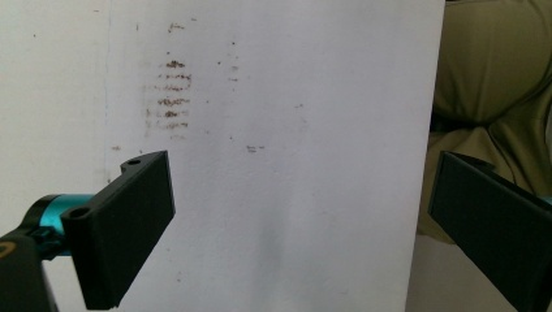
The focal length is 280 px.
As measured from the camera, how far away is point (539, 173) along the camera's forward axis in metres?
0.36

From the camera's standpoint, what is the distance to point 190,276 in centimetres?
27.0

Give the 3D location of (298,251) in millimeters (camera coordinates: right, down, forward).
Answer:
(21, 91, 269)

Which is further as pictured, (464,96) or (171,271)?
(464,96)

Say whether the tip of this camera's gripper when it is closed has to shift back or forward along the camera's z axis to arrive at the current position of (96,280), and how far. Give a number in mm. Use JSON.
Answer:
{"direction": "back", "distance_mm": 48}

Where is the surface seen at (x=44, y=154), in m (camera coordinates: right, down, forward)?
(-0.216, -0.002, 0.262)

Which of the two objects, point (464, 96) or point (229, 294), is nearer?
point (229, 294)

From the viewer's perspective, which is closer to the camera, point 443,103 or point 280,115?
point 280,115

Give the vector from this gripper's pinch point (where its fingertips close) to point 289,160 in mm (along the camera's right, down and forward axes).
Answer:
(3, -3, 149)

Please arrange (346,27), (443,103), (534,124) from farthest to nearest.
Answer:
(443,103) > (534,124) > (346,27)

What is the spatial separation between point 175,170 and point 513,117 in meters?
0.45

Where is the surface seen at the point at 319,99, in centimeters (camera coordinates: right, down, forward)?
(4.0, -5.2, 25.9)

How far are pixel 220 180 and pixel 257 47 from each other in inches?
4.96

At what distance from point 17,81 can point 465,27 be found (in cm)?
50.3

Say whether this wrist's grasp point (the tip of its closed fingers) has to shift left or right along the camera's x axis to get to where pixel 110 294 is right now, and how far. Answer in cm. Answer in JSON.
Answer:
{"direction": "left", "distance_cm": 4.9}

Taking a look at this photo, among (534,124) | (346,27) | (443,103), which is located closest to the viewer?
(346,27)

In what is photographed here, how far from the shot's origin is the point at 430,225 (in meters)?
0.39

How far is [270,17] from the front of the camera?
0.25 metres

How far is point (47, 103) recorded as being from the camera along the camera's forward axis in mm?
258

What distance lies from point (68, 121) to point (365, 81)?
276mm

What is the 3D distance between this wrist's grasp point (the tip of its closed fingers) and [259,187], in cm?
15.5

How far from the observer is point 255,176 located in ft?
0.86

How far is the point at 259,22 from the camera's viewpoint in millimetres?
254

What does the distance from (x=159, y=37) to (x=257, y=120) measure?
0.380ft

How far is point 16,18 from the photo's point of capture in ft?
0.83

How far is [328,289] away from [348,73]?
0.673 ft

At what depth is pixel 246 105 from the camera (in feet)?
0.85
